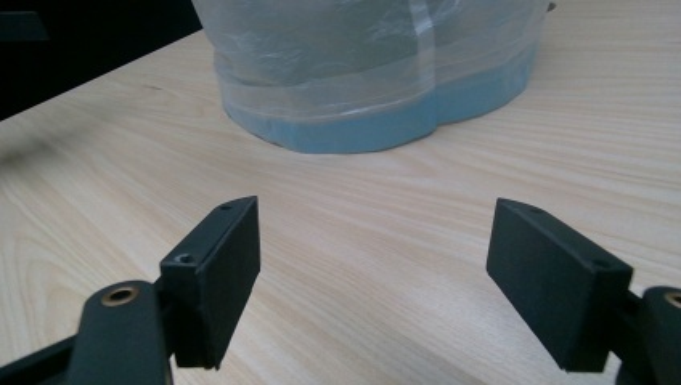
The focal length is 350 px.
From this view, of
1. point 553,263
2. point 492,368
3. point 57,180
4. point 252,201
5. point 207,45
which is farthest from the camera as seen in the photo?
point 207,45

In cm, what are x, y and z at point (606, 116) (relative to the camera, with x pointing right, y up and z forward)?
(15.3, 4.4, 19.9)

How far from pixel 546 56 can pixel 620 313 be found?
0.266m

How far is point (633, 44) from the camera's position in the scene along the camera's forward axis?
0.255 metres

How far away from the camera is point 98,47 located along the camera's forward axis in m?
0.591

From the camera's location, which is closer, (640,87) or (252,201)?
(252,201)

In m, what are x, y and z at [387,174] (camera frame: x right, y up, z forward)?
(0.028, 0.011, 0.205)

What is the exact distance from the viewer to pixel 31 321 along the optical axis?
0.180 metres

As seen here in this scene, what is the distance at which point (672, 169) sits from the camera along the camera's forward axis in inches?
6.32

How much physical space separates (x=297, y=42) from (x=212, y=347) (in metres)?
0.166

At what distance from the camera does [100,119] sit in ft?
1.307

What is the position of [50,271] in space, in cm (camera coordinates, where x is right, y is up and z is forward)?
(-17.3, -4.8, 20.7)

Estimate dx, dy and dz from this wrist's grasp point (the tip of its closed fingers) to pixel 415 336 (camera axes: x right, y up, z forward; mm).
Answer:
(19, -47, 17)

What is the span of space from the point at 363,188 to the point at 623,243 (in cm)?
12.0

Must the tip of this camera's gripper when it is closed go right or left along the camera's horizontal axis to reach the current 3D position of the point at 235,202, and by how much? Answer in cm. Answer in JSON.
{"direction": "left", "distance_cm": 3.7}

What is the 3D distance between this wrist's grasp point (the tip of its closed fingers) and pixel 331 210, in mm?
81

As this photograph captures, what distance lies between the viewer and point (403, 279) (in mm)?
149

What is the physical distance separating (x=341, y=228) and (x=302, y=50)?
0.101 meters

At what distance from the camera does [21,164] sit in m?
0.346

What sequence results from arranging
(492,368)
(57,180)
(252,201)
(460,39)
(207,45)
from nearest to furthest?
(252,201), (492,368), (460,39), (57,180), (207,45)

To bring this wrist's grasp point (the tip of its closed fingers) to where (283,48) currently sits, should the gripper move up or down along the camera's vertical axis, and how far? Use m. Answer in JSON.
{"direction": "up", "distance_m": 0.088}

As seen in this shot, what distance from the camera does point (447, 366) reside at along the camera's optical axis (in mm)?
119

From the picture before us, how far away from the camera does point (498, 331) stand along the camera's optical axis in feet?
0.408

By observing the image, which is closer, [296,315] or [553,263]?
[553,263]

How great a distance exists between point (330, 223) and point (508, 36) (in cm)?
15.2

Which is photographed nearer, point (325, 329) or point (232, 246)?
point (232, 246)

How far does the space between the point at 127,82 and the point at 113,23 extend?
199 millimetres
